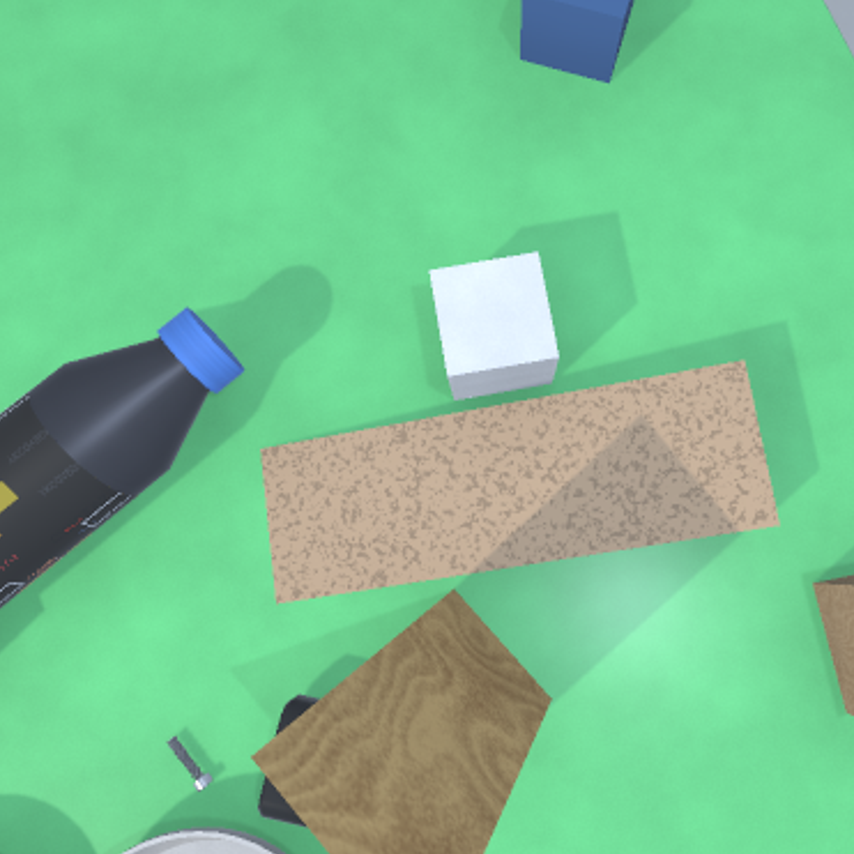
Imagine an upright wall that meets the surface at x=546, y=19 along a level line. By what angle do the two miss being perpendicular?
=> 90°
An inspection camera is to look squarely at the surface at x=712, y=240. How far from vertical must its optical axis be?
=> 0°
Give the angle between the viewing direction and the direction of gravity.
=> 12°
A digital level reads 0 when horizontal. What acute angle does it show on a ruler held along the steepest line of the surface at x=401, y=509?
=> 9°
